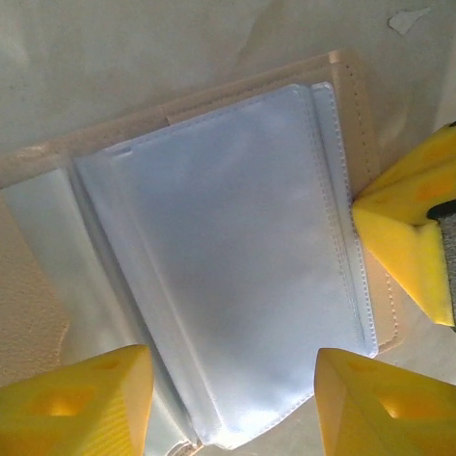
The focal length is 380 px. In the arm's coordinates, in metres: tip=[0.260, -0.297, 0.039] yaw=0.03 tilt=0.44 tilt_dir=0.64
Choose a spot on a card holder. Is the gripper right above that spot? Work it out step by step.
Card holder: at (218, 214)
Going straight down, the gripper lands at: (214, 338)
Offset right in the picture ~ 0.002 m
Offset up in the picture ~ 0.036 m
Picture right, in the arm's axes = (cos(yaw), sin(yaw)) = (cos(0.03), sin(0.03)) = (1.000, 0.030)
Picture up, in the arm's axes = (-sin(yaw), cos(yaw)) = (-0.030, 1.000)
Move = offset right * picture right + offset up * picture up = 0.002 * (1.000, 0.030) + 0.036 * (-0.030, 1.000) = (0.001, 0.036) m
New position = tip + move = (0.260, -0.297) + (0.001, 0.036) = (0.261, -0.261) m
Distance to move = sqrt(0.001**2 + 0.036**2) = 0.036 m
Lined up (within 0.02 m)? 0.036 >= 0.02, so no
